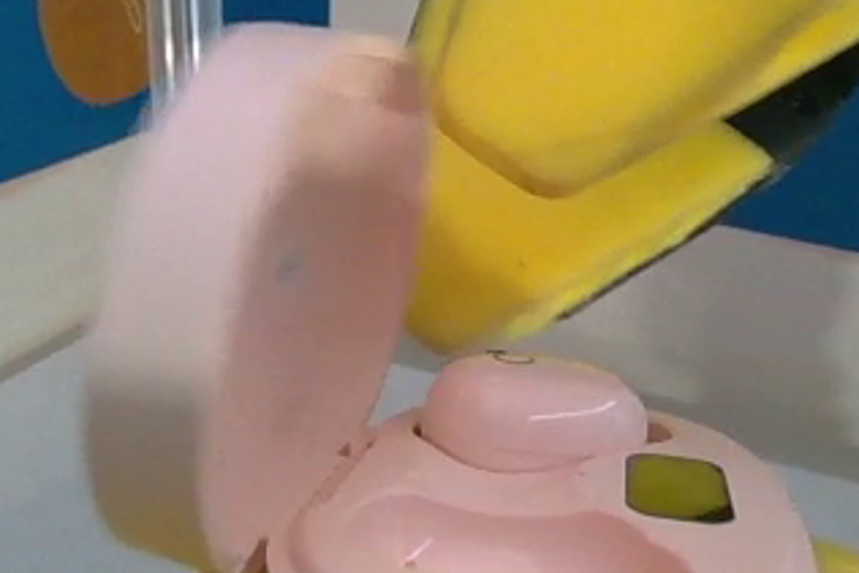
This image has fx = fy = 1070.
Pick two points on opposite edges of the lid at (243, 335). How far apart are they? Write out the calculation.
Physical size ≈ 3.7 cm
Endpoints: (192, 563), (314, 28)
Apparent size = √((314 − 192)² + (563 − 28)²) = 549 px
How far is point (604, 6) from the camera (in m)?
0.086
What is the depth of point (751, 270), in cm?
73.6
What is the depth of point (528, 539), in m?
0.076
